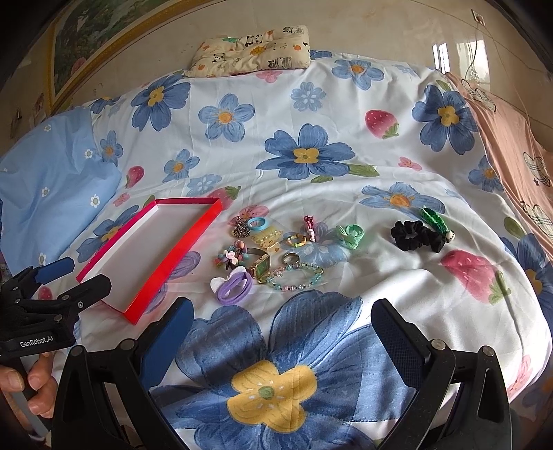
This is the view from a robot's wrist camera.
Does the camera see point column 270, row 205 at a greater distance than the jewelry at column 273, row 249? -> Yes.
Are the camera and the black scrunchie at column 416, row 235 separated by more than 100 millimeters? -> Yes.
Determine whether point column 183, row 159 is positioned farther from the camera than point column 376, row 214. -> Yes.
